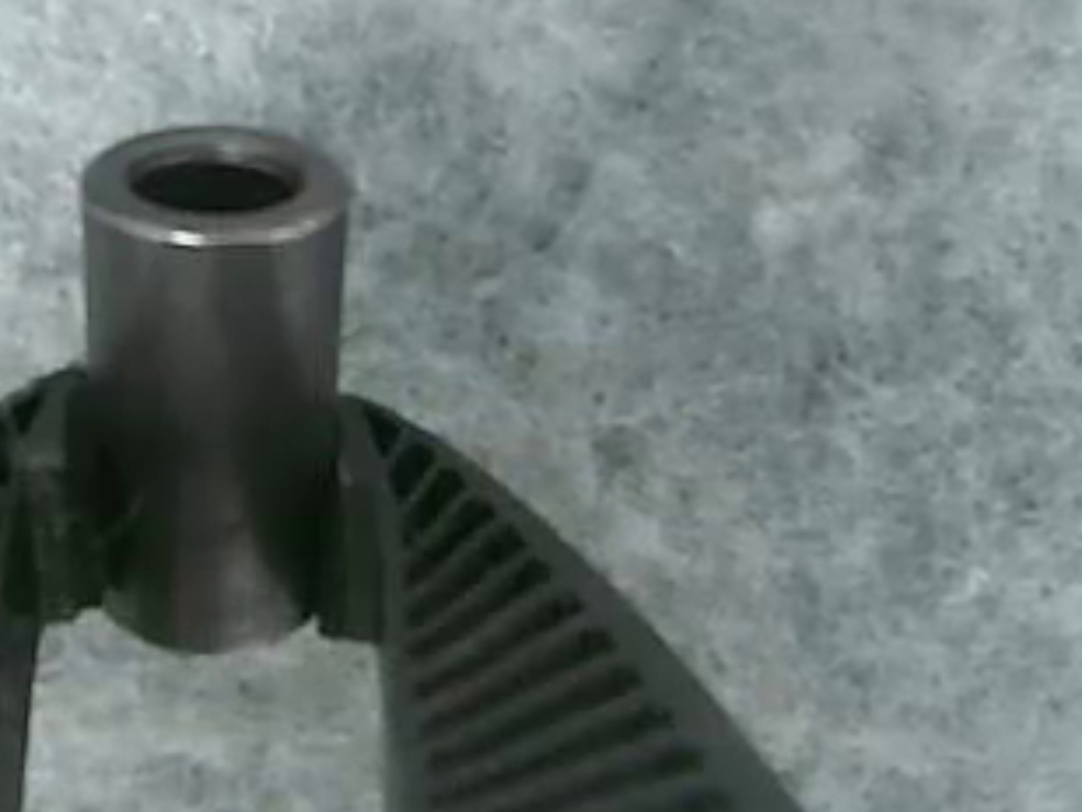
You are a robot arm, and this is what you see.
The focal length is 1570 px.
### Along its longest axis, how long is the dark sleeve?
41 millimetres

### Width across the dark sleeve, please.
18 millimetres

